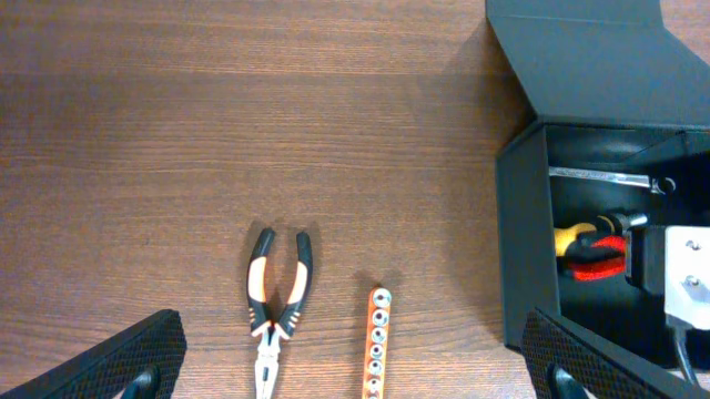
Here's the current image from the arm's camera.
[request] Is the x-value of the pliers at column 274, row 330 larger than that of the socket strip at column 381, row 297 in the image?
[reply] No
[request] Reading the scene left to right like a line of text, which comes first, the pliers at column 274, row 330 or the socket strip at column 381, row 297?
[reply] The pliers
